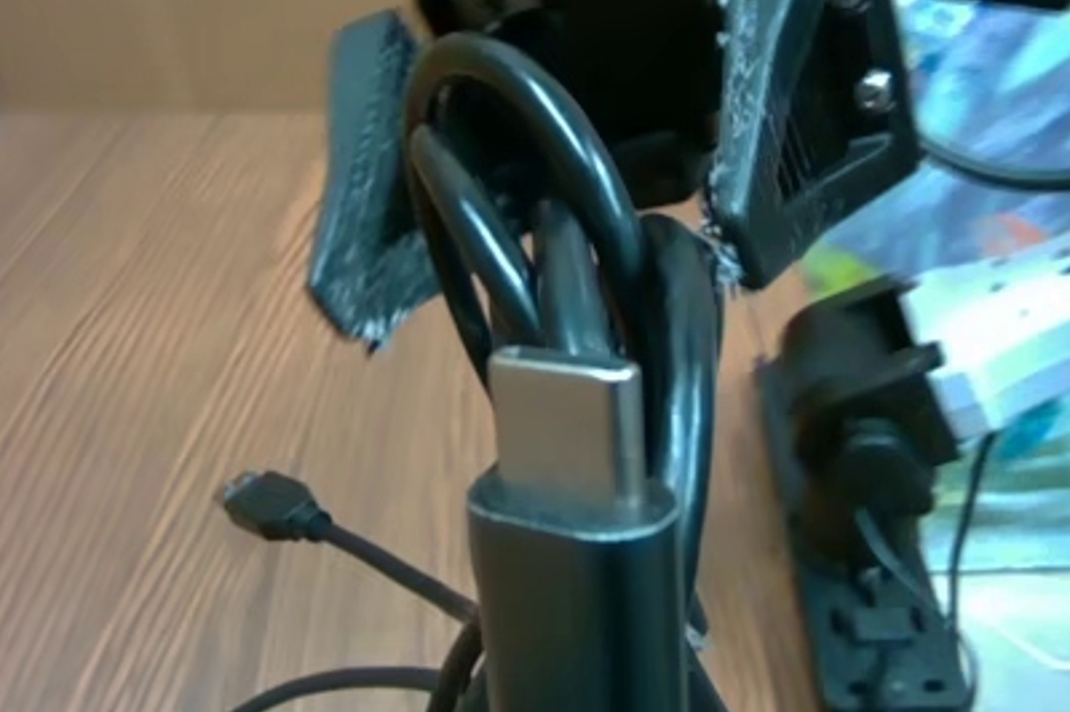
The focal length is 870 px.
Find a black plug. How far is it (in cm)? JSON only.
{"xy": [274, 509], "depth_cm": 49.9}
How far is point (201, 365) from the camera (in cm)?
60.1
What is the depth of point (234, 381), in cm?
59.0
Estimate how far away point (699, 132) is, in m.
0.207
